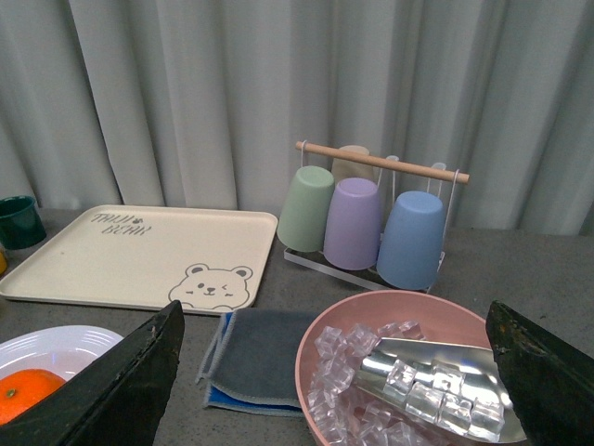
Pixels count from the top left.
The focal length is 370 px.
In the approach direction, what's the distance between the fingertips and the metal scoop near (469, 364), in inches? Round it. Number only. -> 5
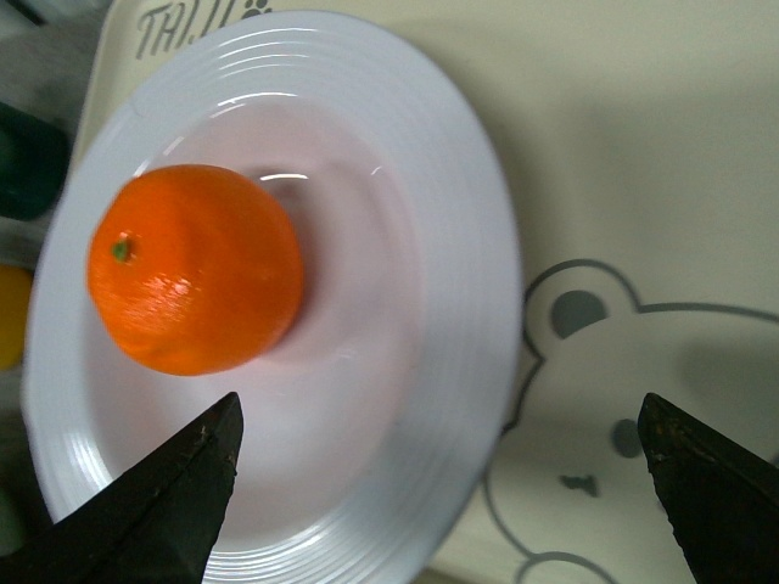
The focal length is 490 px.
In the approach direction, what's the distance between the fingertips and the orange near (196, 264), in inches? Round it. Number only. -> 2
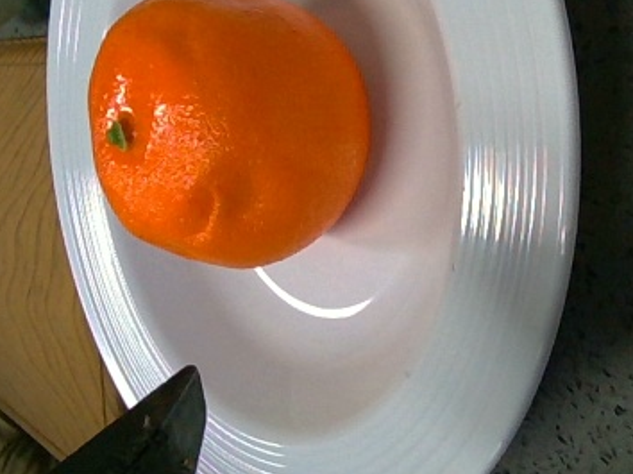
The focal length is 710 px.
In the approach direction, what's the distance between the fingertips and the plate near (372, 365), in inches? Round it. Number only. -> 3
